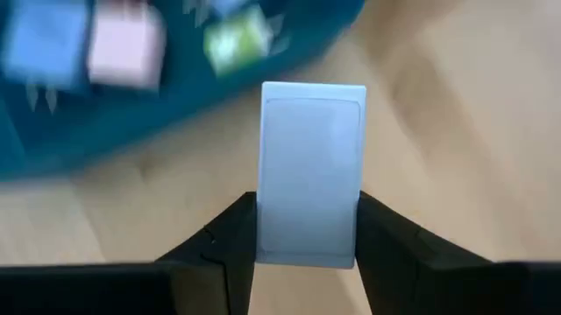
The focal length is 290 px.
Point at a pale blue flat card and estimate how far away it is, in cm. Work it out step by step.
Position in the image: (312, 166)
Edges: (305, 265), (314, 83)
Span in the image = sqrt((314 - 305)^2 + (265 - 83)^2) = 182 px
Real span ≈ 6.0 cm
Distance = focal length * real span / span in the image = 290 * 6.0 / 182 = 9.6 cm
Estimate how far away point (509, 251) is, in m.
0.202
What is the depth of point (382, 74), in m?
0.211
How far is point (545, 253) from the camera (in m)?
0.203
